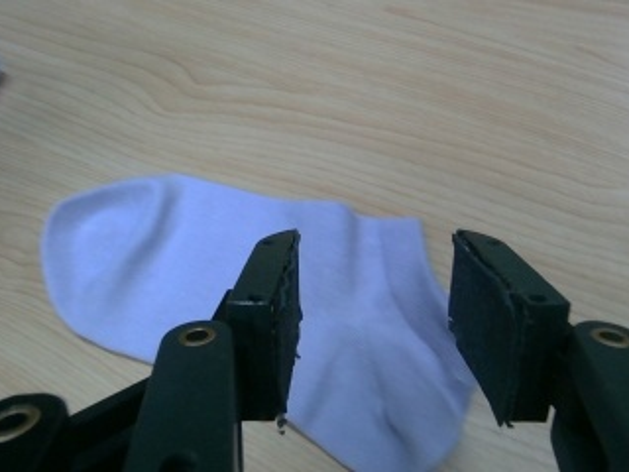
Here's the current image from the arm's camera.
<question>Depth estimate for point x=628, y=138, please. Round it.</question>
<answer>around 19 cm</answer>
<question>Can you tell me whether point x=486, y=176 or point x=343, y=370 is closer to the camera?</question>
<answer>point x=343, y=370</answer>
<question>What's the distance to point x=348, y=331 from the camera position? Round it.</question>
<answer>around 16 cm</answer>
